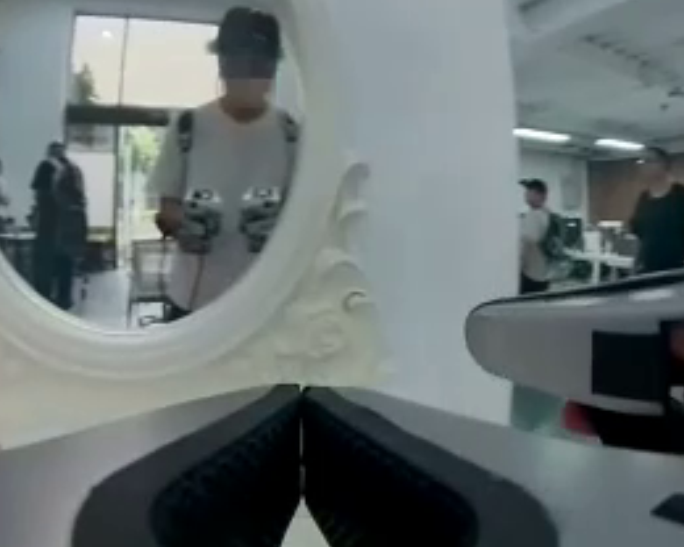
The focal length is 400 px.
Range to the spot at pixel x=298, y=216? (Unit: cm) 49.1
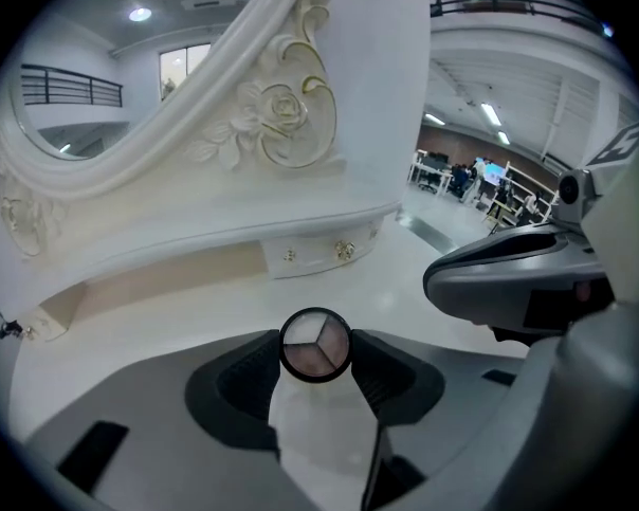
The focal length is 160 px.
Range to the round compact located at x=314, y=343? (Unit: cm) 9.6
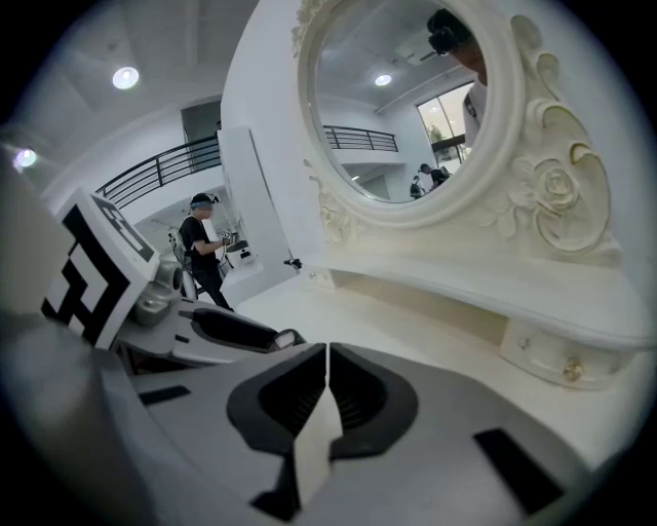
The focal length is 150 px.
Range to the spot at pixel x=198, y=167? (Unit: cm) 222.6
